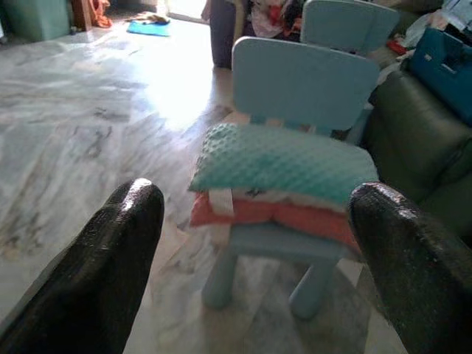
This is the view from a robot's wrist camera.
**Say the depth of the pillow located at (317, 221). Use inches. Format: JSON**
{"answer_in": 28.5}

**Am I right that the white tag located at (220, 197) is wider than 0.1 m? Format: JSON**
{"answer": false}

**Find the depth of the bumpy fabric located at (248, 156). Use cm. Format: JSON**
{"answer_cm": 68.3}

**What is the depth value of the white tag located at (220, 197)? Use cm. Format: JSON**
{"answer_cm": 66.1}

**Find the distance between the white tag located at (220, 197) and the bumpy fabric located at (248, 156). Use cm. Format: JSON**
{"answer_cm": 11.2}

